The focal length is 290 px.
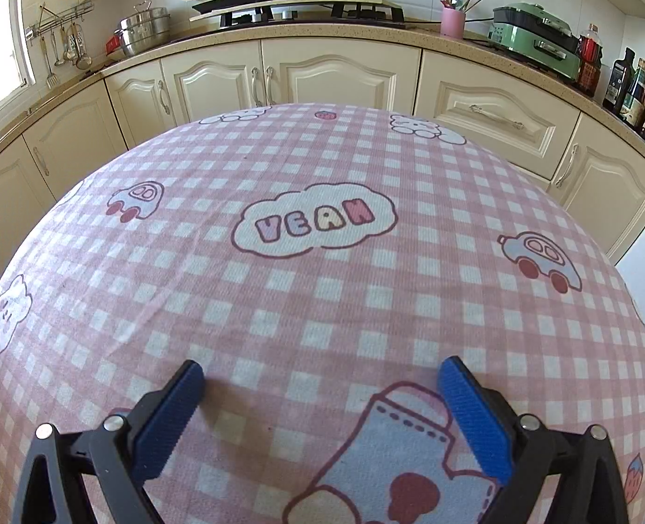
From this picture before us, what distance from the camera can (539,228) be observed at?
162 millimetres

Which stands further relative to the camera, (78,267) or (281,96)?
(281,96)

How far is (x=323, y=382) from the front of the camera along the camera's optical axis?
4.18 inches

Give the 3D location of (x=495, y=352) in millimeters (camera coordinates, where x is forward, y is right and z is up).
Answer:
(110, 80, -40)

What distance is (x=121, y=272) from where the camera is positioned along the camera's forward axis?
5.64 inches

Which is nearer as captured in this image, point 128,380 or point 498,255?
point 128,380

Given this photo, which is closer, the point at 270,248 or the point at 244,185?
the point at 270,248

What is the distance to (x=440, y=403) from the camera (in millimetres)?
99

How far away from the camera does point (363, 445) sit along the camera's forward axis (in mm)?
89

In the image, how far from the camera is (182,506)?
7.0 centimetres

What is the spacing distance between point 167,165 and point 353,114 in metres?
0.187

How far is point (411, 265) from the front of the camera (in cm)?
14.4

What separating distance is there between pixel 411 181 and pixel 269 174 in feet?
0.329

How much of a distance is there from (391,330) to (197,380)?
0.276 ft

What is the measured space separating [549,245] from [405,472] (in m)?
0.170

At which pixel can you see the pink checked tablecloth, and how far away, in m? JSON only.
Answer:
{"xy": [317, 295], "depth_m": 0.133}

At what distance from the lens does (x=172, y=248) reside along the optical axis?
6.07 inches

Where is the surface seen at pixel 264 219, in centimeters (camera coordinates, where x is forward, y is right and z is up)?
(16.7, -3.4, 2.5)
